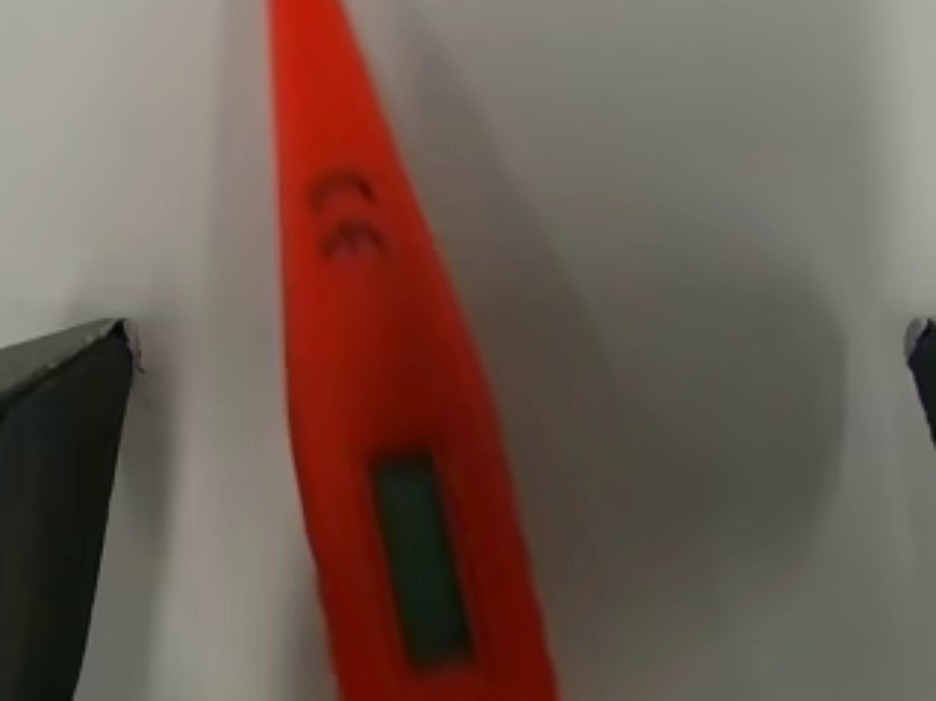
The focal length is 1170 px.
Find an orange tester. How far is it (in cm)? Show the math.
Location: (390, 534)
Opposite edges: (290, 405), (477, 363)
Apparent size = √((477 - 290)² + (405 - 363)²) = 192 px
True size ≈ 1.6 cm
Depth = focal length · true size / apparent size = 1170 · 1.6 / 192 = 9.8 cm
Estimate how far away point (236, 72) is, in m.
0.11
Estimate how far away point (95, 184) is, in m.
0.11
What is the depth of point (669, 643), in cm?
9.6
